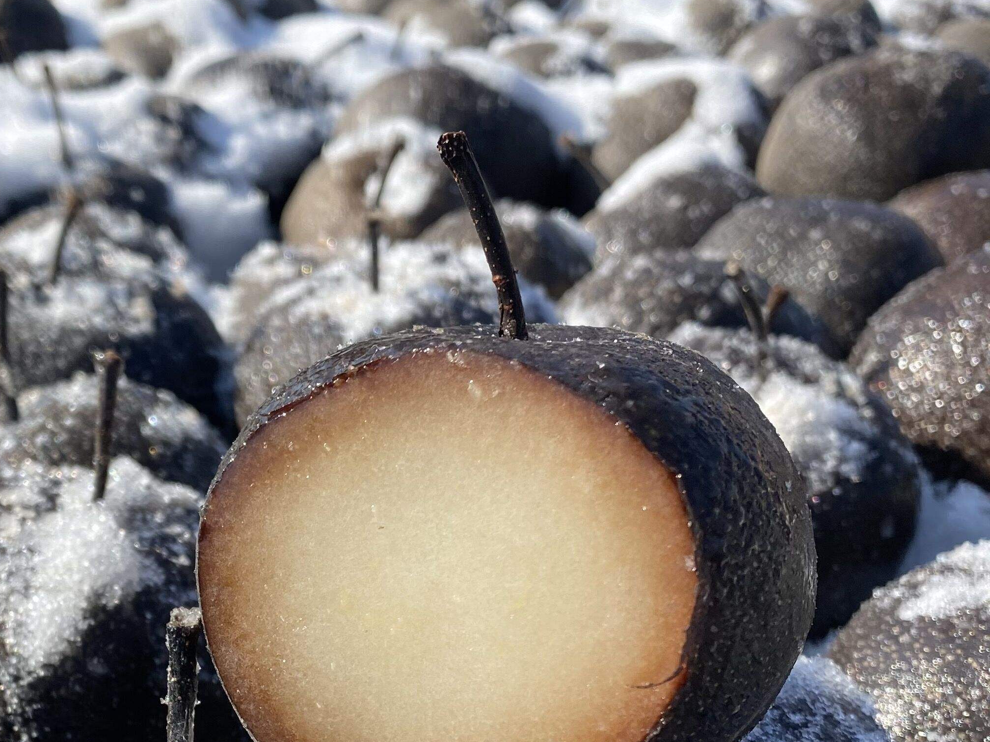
Input: From this vantage point, how far off is the pear stem at [486, 228] (centimetres)? No need to be exact. Don't use digits.
Output: twenty-three centimetres
Input: Now find how far the pear stem at [486, 228] is from the spot at pixel [531, 481]. (in centimetres) No need to be exact. Don't use digits.
Output: four centimetres
Input: Looking at this photo, what's the depth of the cut pear half at [447, 587] (centimetres)? No need to be exact. Don't use digits.
Output: twenty-one centimetres
Input: distance camera the spot at pixel [53, 508]
(in centimetres) No need to be exact. Don't use digits.
Output: twenty-nine centimetres
Input: How far does the camera sit from the spot at pixel [446, 539] (centimetres)? No need to be exact. Don't use digits.
Output: twenty-one centimetres
